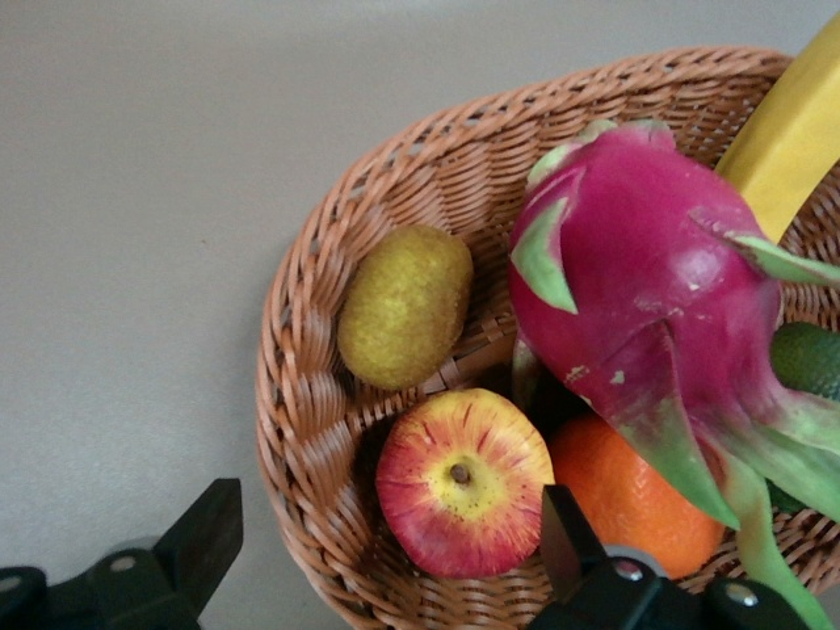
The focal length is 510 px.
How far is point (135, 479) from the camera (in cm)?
23.3
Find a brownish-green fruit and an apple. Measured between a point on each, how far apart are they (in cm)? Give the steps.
Brownish-green fruit: at (400, 320), depth ≈ 19.0 cm
Apple: at (465, 469), depth ≈ 18.6 cm
Difference in the image plane ≈ 5.9 cm
Depth difference = 19.0 - 18.6 = 0.4 cm
Total distance = sqrt(difference in the image plane^2 + depth difference^2) = sqrt(5.9^2 + 0.4^2) = 5.9 cm
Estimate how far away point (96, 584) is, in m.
0.098
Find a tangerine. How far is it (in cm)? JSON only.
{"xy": [631, 505], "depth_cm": 19.2}
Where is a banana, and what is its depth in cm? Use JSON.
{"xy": [782, 151], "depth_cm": 22.4}
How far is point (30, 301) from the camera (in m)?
0.233
